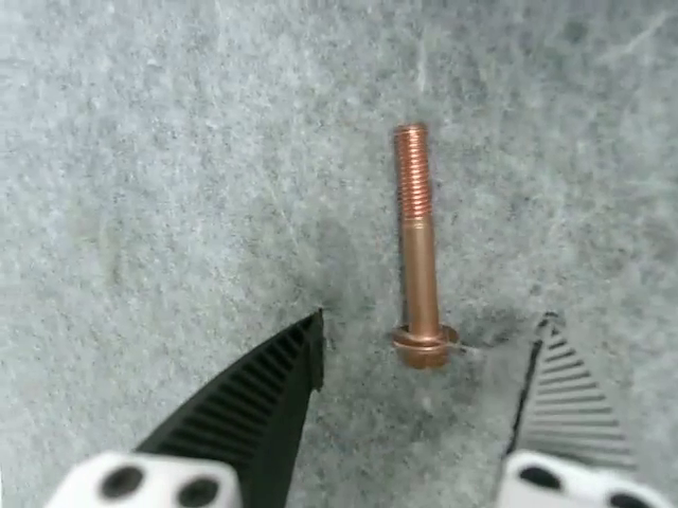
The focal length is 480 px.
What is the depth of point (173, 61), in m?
0.196
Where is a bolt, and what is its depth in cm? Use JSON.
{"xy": [415, 239], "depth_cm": 15.5}
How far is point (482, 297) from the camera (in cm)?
15.8
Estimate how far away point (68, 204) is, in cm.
26.4
